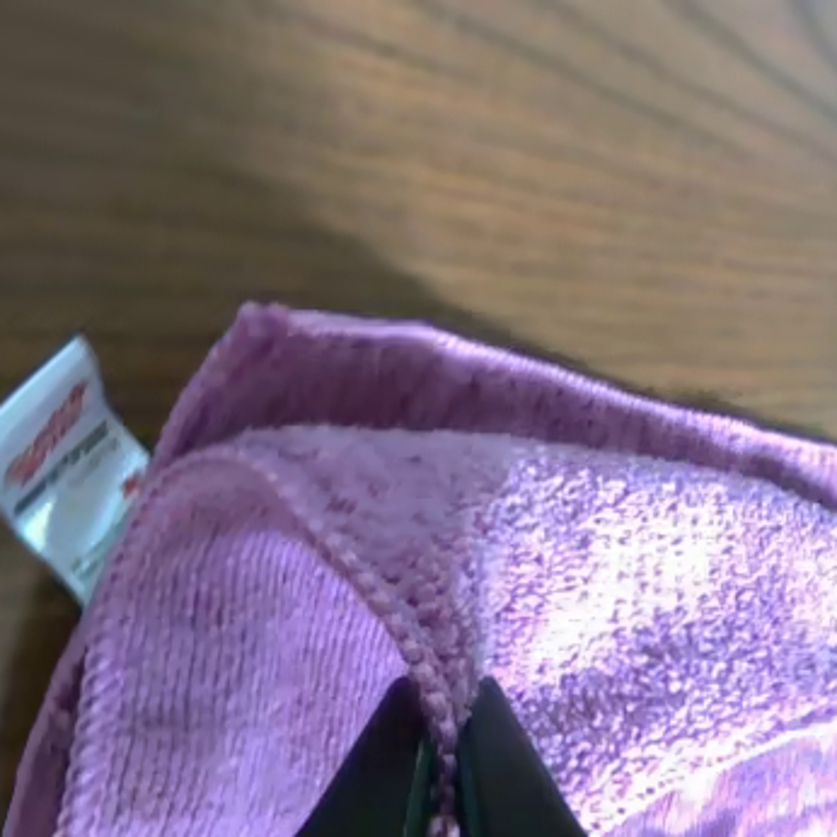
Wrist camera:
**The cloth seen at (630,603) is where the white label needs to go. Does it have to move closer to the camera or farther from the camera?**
farther

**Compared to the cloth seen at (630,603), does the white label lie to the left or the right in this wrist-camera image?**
left

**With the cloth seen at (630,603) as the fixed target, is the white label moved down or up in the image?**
down

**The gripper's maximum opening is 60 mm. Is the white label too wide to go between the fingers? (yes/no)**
no

